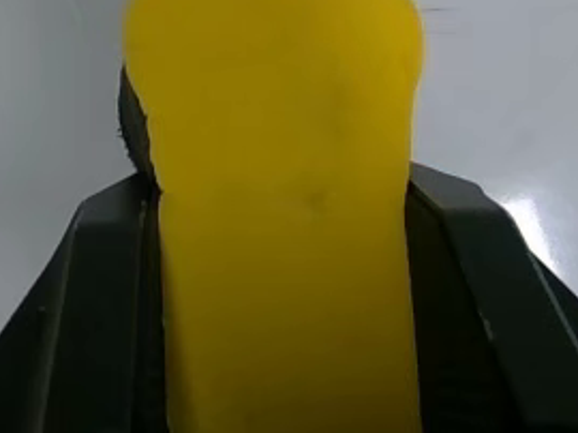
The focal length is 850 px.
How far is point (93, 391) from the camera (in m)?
0.062
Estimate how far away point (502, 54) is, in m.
0.154
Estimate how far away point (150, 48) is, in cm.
8.7
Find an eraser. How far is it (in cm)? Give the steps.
Position in the image: (290, 256)
Opposite edges: (166, 307), (410, 295)
Size in pixels = √((410 − 166)² + (307 − 295)²) = 244 px
Real size ≈ 2.3 cm
Distance = focal length × real size / size in pixels = 850 × 2.3 / 244 = 8.0 cm
